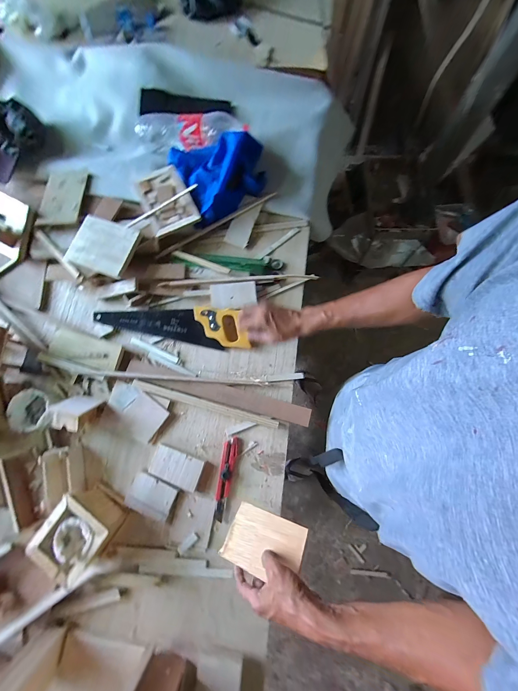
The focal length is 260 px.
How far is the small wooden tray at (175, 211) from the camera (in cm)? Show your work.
Opposite edges: (154, 171), (179, 229)
True size across the view ≈ 17.5 cm
Size in the image = √((179 - 154)² + (229 - 171)²) = 63 px
Distance = focal length × true size / size in the image = 260 × 17.5 / 63 = 72.2 cm
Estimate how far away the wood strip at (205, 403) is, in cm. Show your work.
Opposite edges: (132, 383), (278, 427)
True size across the view ≈ 35.4 cm
Size in the image = √((278 - 132)² + (427 - 383)²) = 152 px
Distance = focal length × true size / size in the image = 260 × 35.4 / 152 = 60.6 cm
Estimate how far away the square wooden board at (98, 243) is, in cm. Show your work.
Opposite edges: (75, 235), (131, 259)
True size across the view ≈ 15.8 cm
Size in the image = √((131 - 75)² + (259 - 235)²) = 61 px
Distance = focal length × true size / size in the image = 260 × 15.8 / 61 = 67.3 cm
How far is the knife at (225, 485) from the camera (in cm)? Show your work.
Opposite edges: (233, 436), (218, 522)
True size across the view ≈ 19.5 cm
Size in the image = √((233 - 218)² + (522 - 436)²) = 87 px
Distance = focal length × true size / size in the image = 260 × 19.5 / 87 = 58.3 cm
